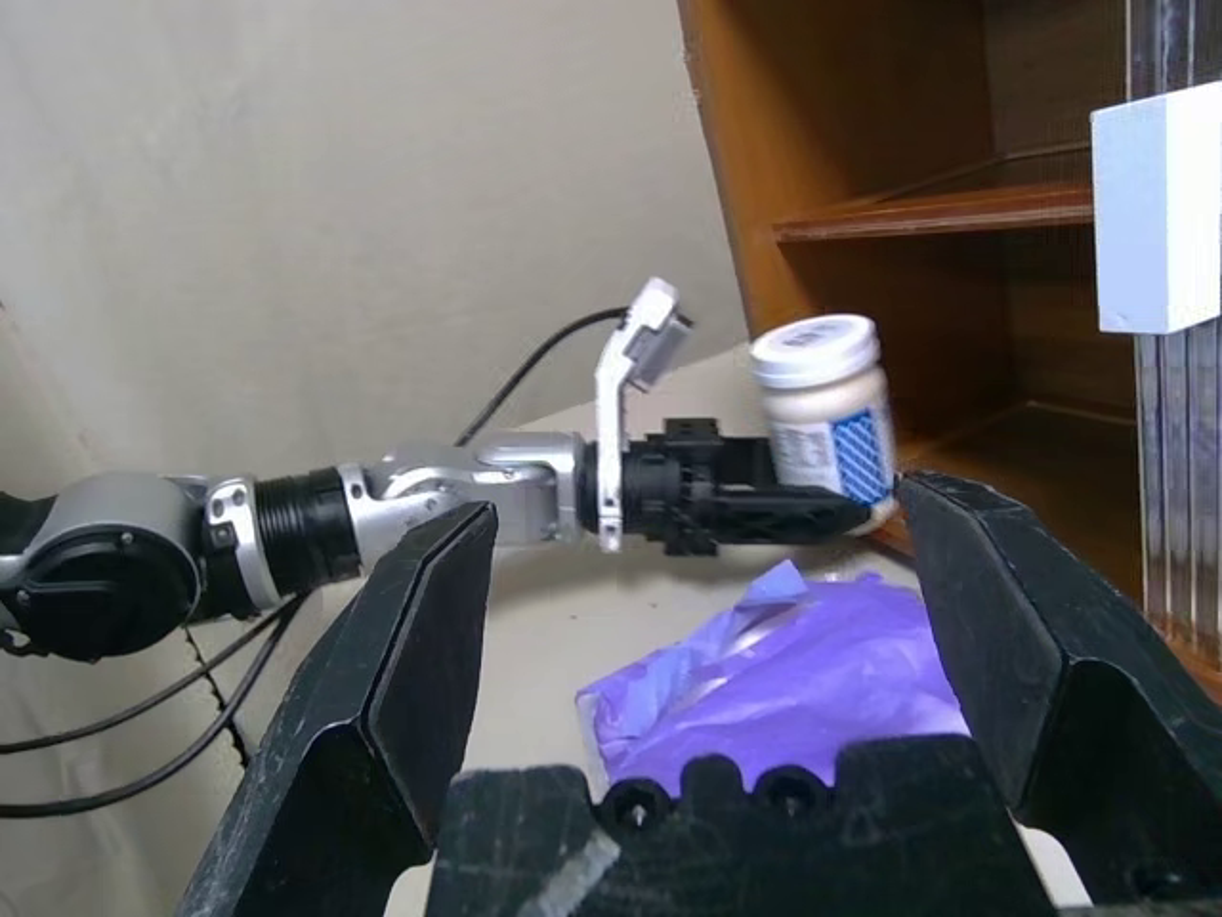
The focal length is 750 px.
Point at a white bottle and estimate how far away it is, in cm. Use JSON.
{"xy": [821, 377], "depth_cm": 33.5}
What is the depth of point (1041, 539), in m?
0.08
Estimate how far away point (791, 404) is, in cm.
34.5
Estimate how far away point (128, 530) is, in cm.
29.5
